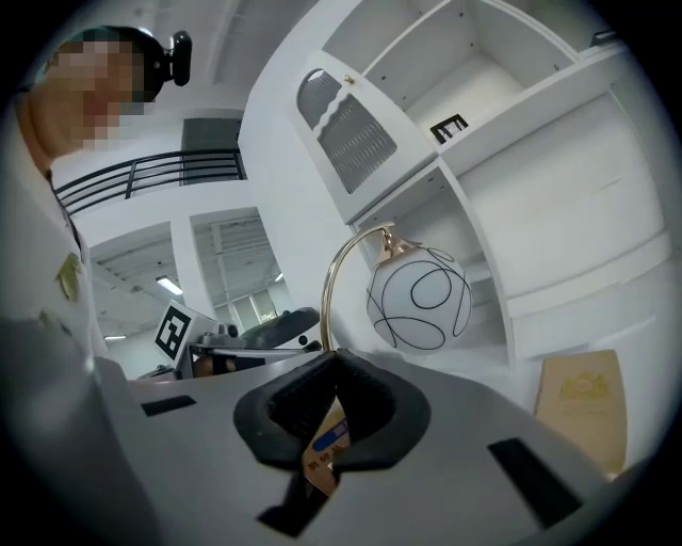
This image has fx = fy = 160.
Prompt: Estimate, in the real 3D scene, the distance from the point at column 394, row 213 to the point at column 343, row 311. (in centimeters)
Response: That's roughly 75.9 cm.

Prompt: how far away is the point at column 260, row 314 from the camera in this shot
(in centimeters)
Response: 484.1 cm.

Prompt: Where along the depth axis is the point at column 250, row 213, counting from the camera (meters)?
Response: Depth: 1.785 m.

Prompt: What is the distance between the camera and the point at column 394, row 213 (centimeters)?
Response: Looks like 50.1 cm.

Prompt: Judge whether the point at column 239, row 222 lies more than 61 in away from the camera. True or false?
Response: True.

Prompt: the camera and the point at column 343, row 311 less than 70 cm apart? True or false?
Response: False.

